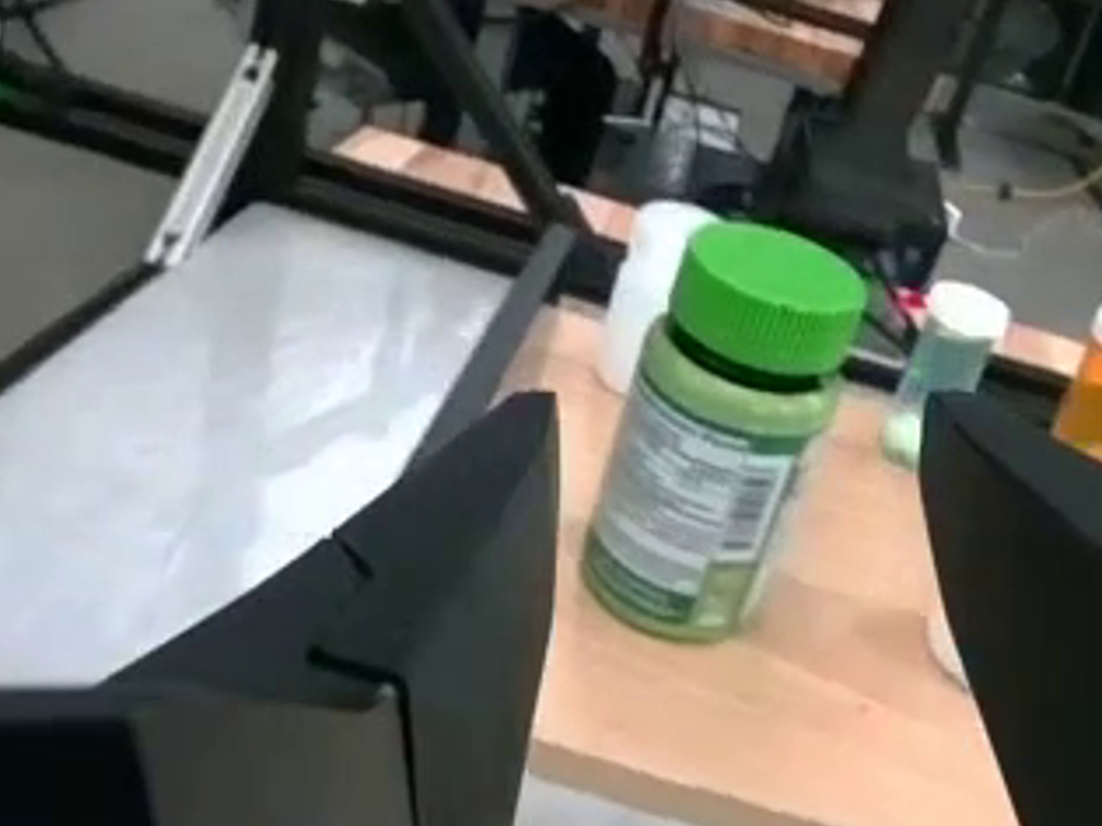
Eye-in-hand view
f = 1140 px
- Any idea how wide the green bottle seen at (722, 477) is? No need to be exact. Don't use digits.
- four centimetres
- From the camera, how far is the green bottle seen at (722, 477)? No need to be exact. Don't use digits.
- twenty-six centimetres
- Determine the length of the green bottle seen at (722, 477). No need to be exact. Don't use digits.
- ten centimetres
